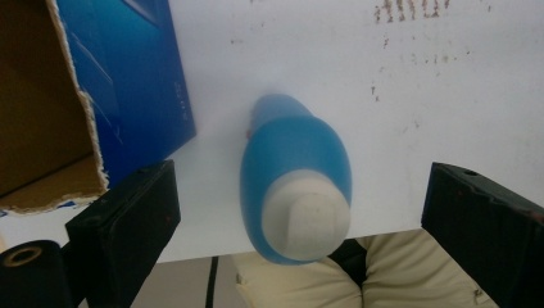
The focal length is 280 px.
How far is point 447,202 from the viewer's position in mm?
86

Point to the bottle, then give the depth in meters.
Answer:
(295, 168), 0.109 meters

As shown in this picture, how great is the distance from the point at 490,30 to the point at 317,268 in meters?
0.42

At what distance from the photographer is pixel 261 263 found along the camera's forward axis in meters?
0.47

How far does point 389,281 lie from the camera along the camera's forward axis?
0.49 meters

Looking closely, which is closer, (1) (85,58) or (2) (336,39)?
(1) (85,58)

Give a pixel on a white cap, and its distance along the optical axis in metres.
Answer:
(306, 218), 0.091 metres

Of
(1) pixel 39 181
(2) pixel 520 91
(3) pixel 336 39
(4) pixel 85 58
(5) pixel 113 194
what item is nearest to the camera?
(5) pixel 113 194

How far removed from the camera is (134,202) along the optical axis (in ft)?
0.23

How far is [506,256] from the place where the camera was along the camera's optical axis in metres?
0.07

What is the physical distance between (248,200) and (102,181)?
64 millimetres

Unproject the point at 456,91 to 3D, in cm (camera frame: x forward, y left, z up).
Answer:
(28.2, -18.7, 6.4)

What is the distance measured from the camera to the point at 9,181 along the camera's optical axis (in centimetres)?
17.2

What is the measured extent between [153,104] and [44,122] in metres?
0.10

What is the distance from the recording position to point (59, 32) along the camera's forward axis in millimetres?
103

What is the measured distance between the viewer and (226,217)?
0.996 feet

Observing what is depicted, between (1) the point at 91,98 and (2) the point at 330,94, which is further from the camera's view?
(2) the point at 330,94

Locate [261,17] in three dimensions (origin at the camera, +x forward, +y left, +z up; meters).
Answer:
(0.254, 0.010, 0.126)

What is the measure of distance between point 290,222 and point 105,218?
5.3 cm
